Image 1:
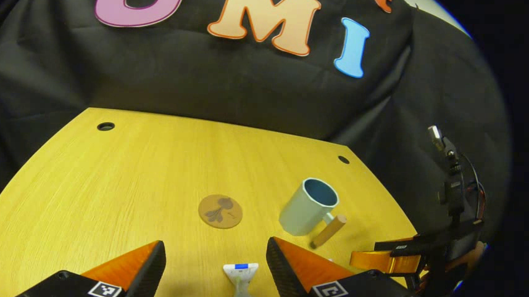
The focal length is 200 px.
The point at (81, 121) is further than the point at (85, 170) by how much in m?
0.123
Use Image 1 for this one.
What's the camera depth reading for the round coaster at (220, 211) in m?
0.331
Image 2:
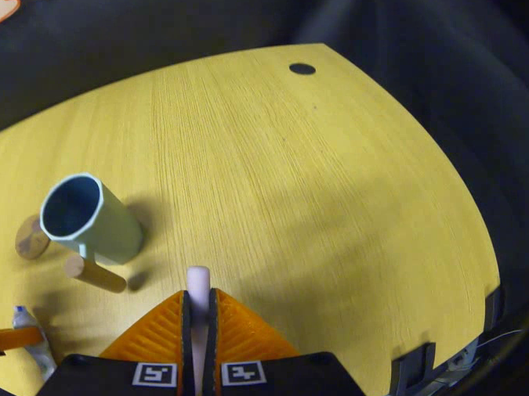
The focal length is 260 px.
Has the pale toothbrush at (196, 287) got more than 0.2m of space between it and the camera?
Nope.
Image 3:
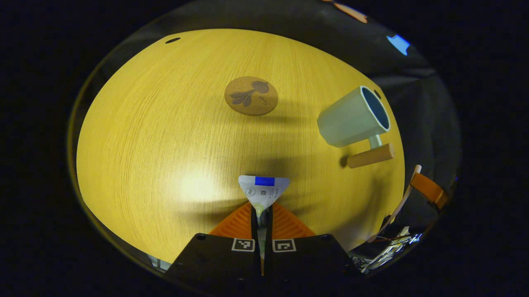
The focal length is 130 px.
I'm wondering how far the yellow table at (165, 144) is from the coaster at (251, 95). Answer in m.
0.154
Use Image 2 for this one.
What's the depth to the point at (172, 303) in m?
0.120
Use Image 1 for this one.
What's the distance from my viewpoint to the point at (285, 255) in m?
0.115
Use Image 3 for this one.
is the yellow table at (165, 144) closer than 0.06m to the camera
Nope.
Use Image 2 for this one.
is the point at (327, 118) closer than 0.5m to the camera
Yep.
